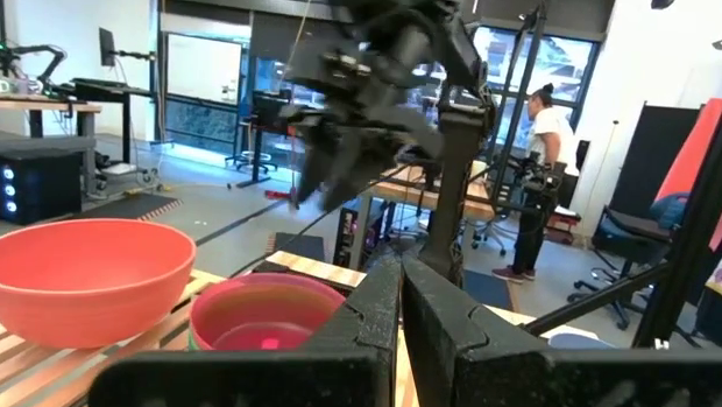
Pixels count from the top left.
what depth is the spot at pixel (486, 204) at about 2.046 m
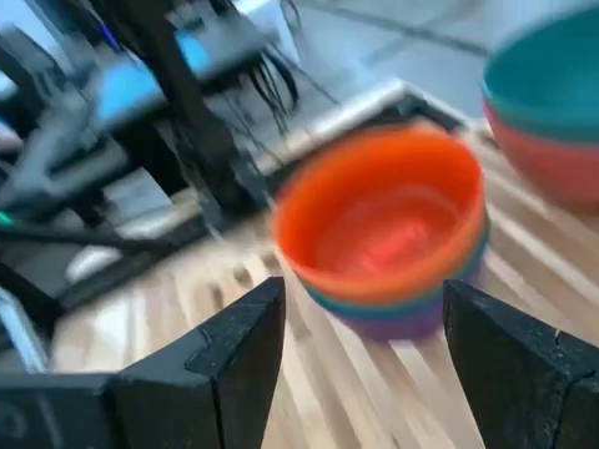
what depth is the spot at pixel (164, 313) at about 0.637 m
